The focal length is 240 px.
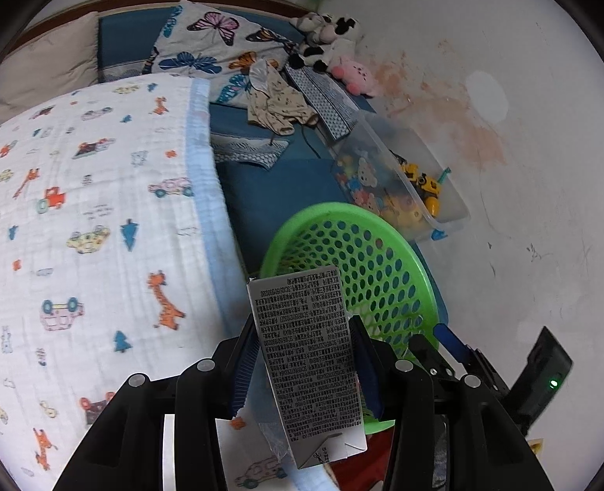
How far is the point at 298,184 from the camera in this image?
73.6cm

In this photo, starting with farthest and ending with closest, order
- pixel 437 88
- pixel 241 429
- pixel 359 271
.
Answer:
pixel 437 88
pixel 359 271
pixel 241 429

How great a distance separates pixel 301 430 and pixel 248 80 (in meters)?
1.035

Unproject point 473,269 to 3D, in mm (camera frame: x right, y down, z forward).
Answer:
(611, 75, 699)

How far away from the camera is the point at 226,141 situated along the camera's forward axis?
2.302 ft

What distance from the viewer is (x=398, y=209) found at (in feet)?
2.077

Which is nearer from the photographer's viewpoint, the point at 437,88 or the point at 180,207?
the point at 180,207

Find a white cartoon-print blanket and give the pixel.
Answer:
(89, 213)

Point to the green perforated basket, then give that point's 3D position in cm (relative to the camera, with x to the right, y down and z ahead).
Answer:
(366, 245), at (9.6, -0.1, 35.1)

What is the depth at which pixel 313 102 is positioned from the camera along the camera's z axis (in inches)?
34.54

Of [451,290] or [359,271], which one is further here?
[451,290]

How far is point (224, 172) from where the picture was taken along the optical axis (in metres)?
0.636

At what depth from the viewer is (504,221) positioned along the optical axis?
57.8 cm

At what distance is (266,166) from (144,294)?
592 millimetres

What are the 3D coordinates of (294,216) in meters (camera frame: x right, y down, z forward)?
(-0.008, -0.030, 0.249)

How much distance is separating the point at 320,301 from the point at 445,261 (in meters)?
0.871

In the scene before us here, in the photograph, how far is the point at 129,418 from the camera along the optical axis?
0.136 feet

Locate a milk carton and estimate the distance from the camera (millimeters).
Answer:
(307, 362), 96 millimeters

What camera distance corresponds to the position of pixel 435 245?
0.823 meters

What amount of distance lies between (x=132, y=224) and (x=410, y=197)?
1.987 ft
